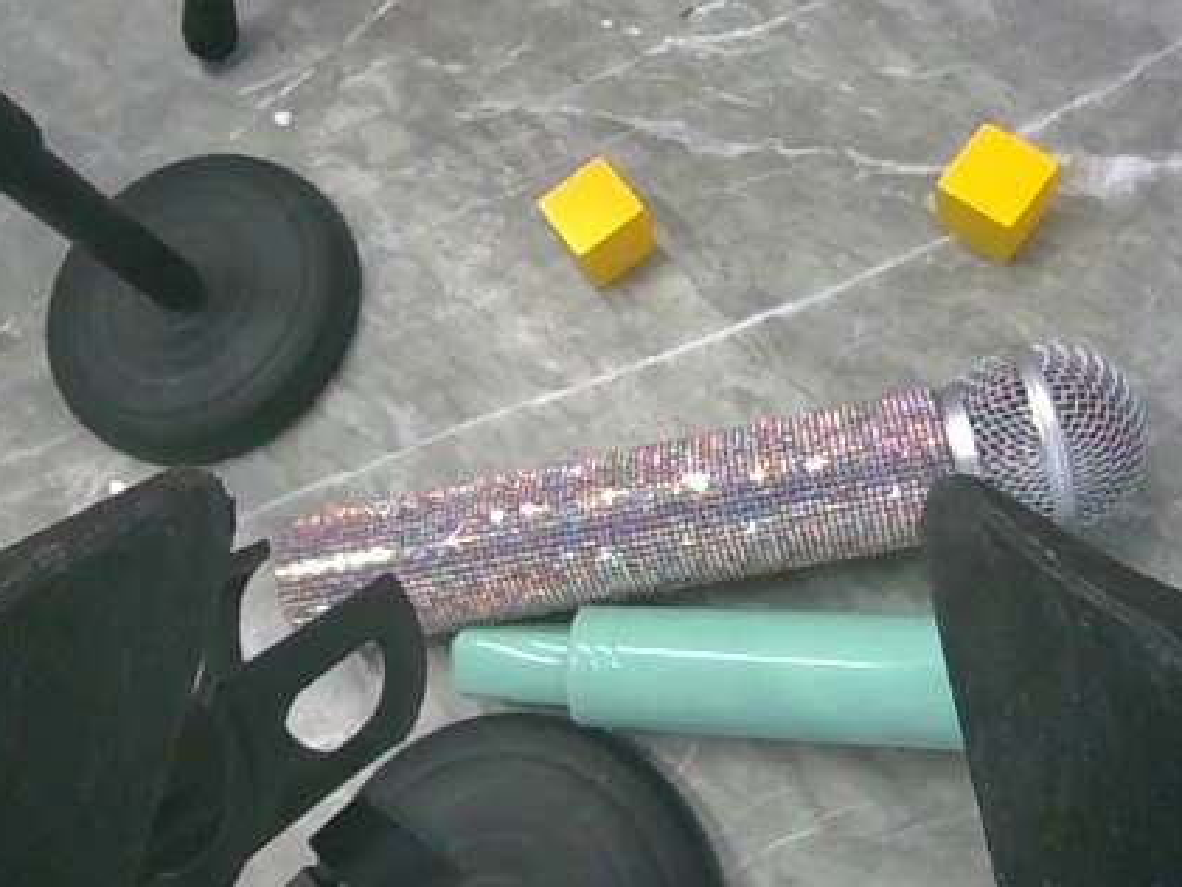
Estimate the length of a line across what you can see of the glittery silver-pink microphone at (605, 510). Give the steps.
Physical size ≈ 23.0 cm
Opposite edges: (277, 566), (1141, 421)
Size in the image = √((1141 − 277)² + (566 − 421)²) = 876 px
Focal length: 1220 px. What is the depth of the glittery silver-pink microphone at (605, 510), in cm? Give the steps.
Distance = focal length × physical size / size in the image = 1220 × 23.0 / 876 = 32.0 cm
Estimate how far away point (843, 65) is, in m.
0.40
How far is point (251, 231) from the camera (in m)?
0.41
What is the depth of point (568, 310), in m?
0.39
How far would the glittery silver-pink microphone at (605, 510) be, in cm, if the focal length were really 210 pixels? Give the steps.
Distance = focal length × physical size / size in the image = 210 × 23.0 / 876 = 5.5 cm
